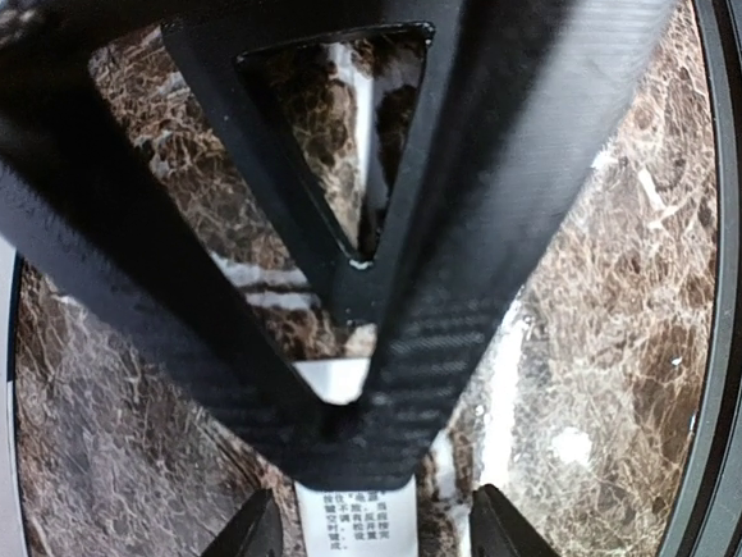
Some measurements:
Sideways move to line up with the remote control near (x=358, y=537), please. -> 0.4 cm to the left
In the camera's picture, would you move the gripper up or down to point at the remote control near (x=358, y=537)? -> Down
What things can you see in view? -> I can see a white object with printed Chinese text, black gripper parts, and a glossy brown marbled surface.
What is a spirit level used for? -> A spirit level is used to check whether a surface is perfectly horizontal or vertical.
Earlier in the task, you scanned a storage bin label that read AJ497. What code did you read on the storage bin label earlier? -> The storage bin label read AJ497.
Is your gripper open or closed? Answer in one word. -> Open
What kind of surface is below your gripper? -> A shiny, brown marble-patterned surface
